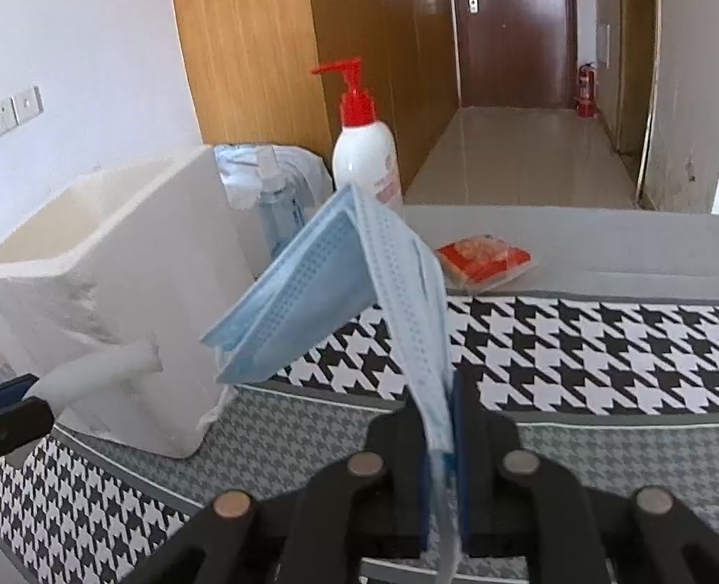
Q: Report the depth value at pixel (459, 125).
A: That's 3.081 metres.
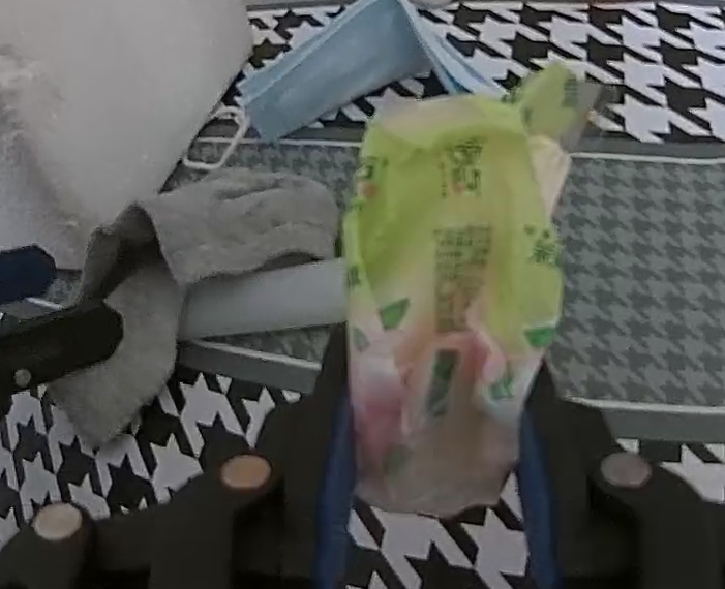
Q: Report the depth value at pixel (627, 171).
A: That's 0.215 metres.
